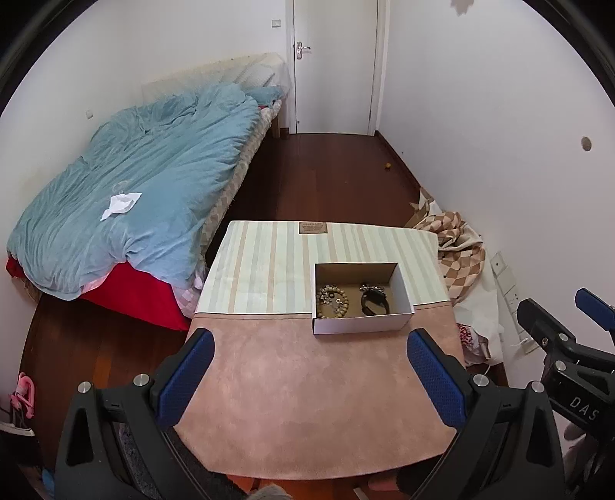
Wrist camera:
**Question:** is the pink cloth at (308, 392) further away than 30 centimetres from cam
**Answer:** Yes

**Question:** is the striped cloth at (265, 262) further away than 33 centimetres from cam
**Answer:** Yes

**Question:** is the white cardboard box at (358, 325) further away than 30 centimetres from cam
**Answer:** Yes

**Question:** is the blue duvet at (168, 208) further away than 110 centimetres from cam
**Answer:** No

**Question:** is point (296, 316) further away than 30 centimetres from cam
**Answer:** Yes

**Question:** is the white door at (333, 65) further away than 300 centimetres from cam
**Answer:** No

